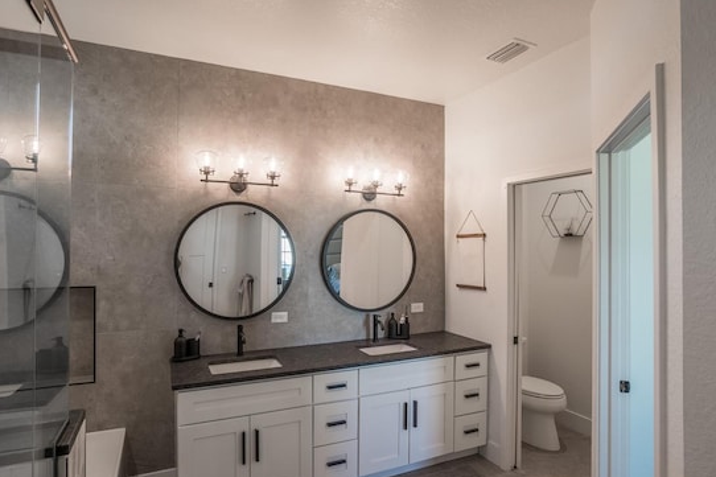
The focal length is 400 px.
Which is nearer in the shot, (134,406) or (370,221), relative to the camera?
(134,406)

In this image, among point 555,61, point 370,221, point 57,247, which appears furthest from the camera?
point 370,221

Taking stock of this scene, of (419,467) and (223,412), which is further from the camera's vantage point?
(419,467)

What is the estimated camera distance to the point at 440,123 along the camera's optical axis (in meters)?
3.58

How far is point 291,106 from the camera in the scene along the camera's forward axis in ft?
9.87

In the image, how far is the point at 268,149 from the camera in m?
2.93

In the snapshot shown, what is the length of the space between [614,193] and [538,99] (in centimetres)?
115

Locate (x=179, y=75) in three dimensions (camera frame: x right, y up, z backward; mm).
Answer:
(-1201, 1087, -2699)

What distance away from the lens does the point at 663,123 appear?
1.14 m

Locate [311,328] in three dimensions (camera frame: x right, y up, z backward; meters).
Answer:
(-0.36, -0.69, -3.00)

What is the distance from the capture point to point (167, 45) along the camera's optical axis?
2.56 metres

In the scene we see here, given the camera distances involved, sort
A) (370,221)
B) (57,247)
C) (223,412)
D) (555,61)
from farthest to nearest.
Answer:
(370,221)
(555,61)
(223,412)
(57,247)

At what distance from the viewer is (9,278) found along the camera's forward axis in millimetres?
1438

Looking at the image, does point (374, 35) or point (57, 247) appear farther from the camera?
point (374, 35)

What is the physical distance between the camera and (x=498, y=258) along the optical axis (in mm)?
2977

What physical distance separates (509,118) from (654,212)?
201 cm

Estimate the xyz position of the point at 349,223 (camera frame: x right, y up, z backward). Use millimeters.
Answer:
(-68, 113, -3184)

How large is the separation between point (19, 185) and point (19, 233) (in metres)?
0.17

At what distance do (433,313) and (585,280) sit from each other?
1395 mm

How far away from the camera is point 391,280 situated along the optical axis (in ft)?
10.9

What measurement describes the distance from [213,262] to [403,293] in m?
1.55

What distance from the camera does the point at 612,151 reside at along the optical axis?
6.18 ft

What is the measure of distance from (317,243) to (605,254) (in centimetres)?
191
